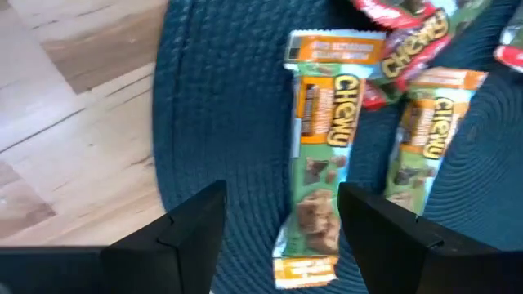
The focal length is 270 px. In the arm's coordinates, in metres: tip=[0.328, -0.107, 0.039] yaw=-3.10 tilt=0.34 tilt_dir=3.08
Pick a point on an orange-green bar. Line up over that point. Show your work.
Orange-green bar: pixel (321, 159)
Where the gripper would land: (258, 159)
Gap right in the image ≈ 0.029 m
Gap up in the image ≈ 0.002 m
Image right, in the arm's axes = (cos(yaw), sin(yaw)) = (cos(-3.10), sin(-3.10)) = (-0.999, -0.042)
Image up, in the arm's axes = (-sin(yaw), cos(yaw)) = (0.042, -0.999)
Move = gap right · image right + gap up · image up = 0.029 · (-0.999, -0.042) + 0.002 · (0.042, -0.999) = (-0.029, -0.003) m
Target = tip + move = (0.328, -0.107) + (-0.029, -0.003) = (0.299, -0.110) m
Distance to move = √((-0.029)² + (-0.003)²) = 0.029 m
Lined up already (within 0.02 m)? 0.029 ≥ 0.02, so no
